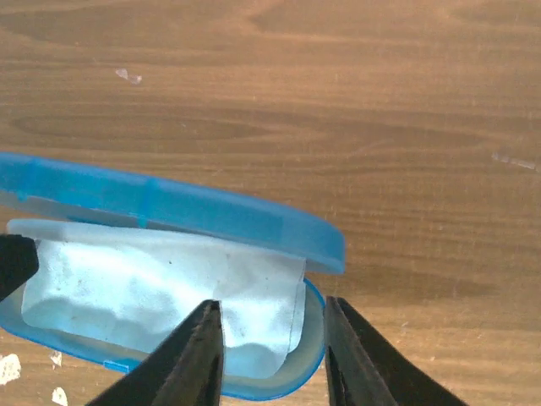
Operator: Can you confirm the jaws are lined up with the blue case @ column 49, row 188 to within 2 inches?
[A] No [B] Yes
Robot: A
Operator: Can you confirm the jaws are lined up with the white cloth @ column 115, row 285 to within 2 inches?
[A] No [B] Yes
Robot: A
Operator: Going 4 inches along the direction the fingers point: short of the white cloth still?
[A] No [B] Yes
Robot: A
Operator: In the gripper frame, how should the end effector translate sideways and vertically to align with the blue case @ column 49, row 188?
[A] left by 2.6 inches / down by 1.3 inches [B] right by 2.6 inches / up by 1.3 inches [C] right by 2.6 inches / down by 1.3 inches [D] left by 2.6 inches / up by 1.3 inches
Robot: D
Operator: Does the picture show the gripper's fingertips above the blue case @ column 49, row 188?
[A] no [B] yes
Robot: A
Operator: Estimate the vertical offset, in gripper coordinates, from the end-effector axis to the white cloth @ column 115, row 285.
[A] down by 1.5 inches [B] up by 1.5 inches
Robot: A
